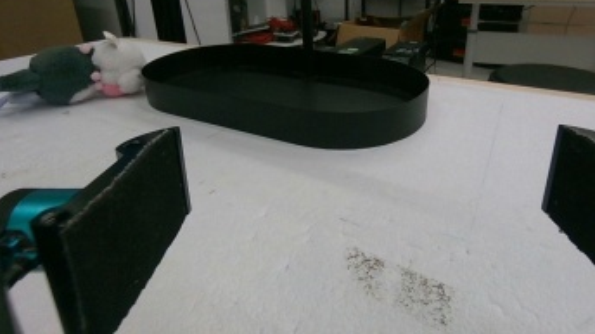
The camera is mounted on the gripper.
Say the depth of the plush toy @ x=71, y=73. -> about 361 millimeters
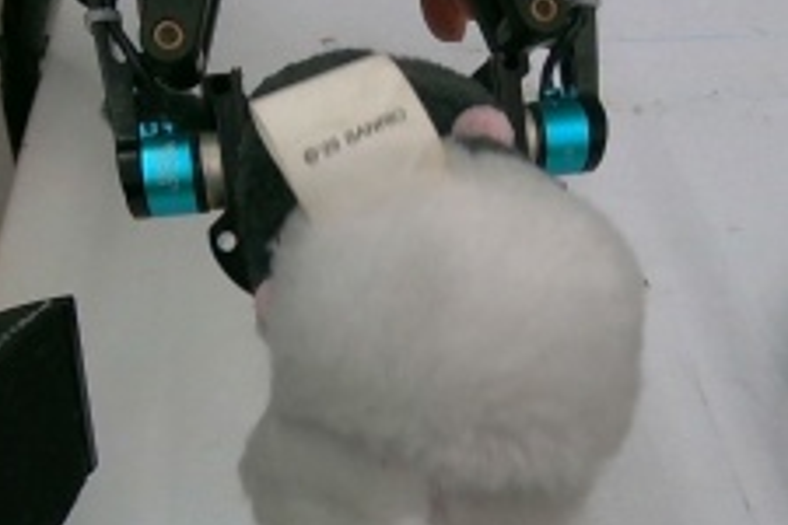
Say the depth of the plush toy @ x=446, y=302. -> about 80 millimeters
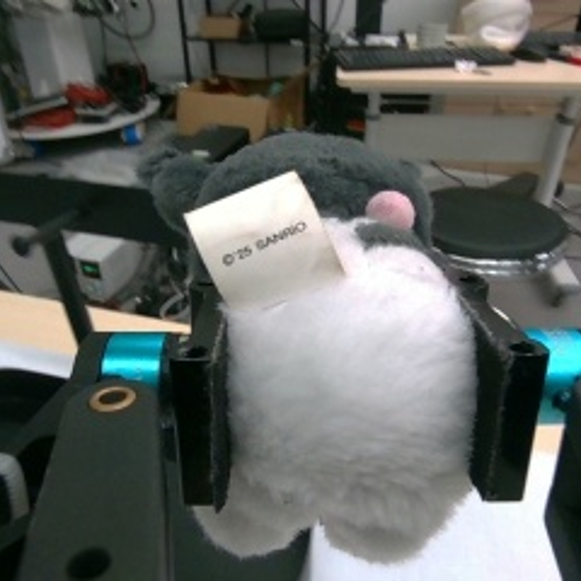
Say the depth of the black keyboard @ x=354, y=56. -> about 1300 millimeters
